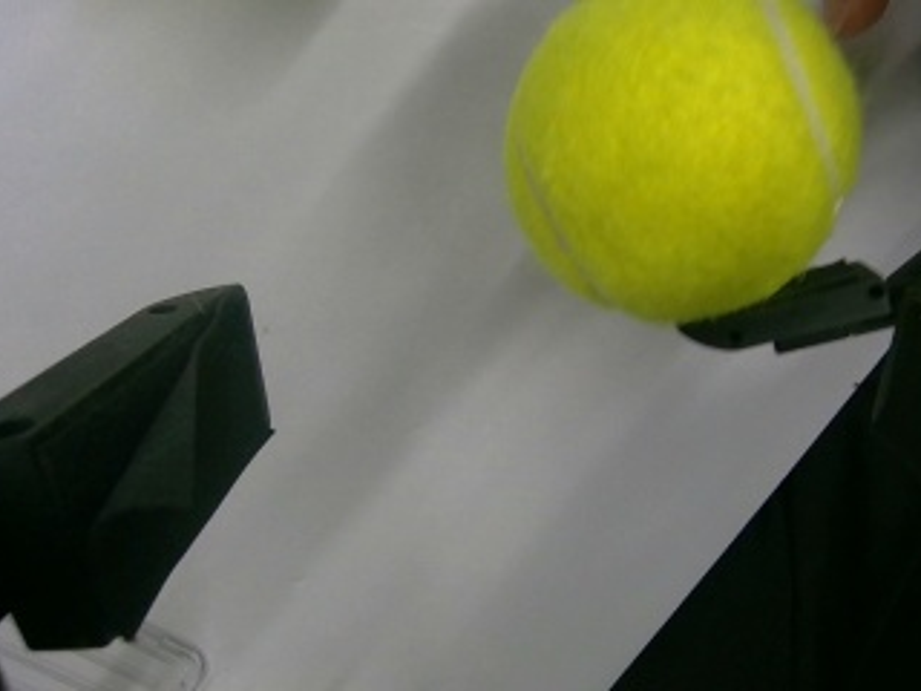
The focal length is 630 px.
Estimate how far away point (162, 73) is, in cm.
17.1
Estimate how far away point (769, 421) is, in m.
0.215
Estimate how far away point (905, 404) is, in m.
0.087
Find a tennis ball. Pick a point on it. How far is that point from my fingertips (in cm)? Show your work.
Where the fingertips would meet: at (571, 318), depth: about 10.8 cm
Tennis ball: at (686, 119), depth: about 10.0 cm
Ahead = object depth - fingertip depth = 10.0 - 10.8 = -0.8 cm
Right of the fingertips: about 1.8 cm
Down from the fingertips: about -3.2 cm
Total distance = sqrt(ahead^2 + right^2 + down^2) = sqrt((-0.8)^2 + 1.8^2 + (-3.2)^2) = 3.8 cm
